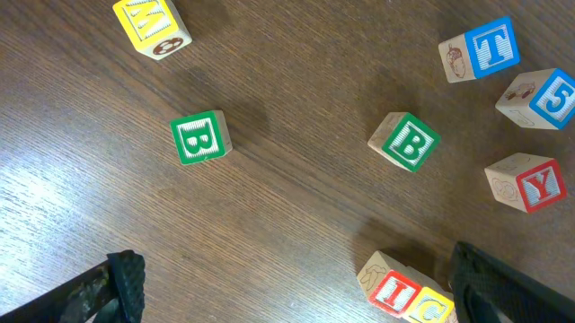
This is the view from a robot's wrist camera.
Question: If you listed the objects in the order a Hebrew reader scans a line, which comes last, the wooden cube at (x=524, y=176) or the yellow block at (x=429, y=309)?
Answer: The yellow block

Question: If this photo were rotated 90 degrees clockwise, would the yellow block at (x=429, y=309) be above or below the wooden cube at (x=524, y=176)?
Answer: Above

